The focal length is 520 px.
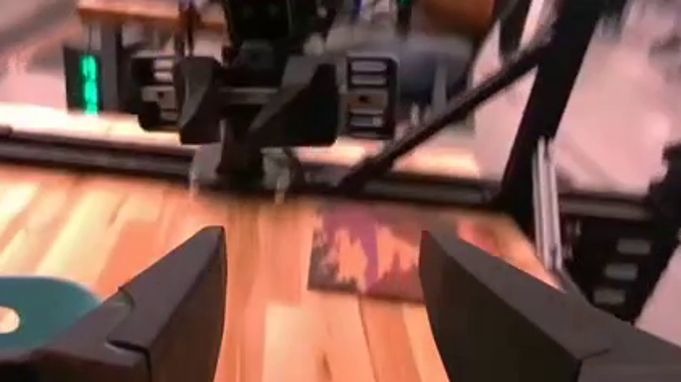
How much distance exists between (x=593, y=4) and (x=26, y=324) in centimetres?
62.1

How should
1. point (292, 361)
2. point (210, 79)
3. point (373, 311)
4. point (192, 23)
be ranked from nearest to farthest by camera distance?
1. point (210, 79)
2. point (292, 361)
3. point (373, 311)
4. point (192, 23)

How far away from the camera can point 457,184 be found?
2.398ft

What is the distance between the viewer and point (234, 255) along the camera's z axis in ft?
1.794

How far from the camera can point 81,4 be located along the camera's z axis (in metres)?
1.461

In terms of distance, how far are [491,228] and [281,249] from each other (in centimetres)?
26.9

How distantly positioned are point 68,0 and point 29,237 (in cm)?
479.2

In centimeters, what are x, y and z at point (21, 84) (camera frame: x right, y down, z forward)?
(-185.6, -61.9, 283.8)

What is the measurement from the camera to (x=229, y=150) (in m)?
0.640

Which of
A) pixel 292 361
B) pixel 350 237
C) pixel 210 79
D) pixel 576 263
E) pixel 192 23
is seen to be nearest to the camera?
pixel 210 79

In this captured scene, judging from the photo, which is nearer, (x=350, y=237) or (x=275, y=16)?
(x=275, y=16)

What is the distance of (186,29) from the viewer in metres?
1.497

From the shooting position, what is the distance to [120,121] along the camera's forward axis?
0.754 meters

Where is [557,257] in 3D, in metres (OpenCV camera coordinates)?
(0.246, 0.075, 0.627)

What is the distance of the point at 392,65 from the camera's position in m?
0.365

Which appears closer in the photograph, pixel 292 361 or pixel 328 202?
pixel 292 361

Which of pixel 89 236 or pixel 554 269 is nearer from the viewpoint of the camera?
pixel 89 236

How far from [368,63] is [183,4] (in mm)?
1402

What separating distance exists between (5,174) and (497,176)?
2.105 ft

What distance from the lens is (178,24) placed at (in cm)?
148.4

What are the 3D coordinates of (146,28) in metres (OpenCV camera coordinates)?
(-0.579, -0.485, 1.482)

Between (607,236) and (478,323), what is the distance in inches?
28.52

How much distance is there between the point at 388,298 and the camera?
1.734 feet
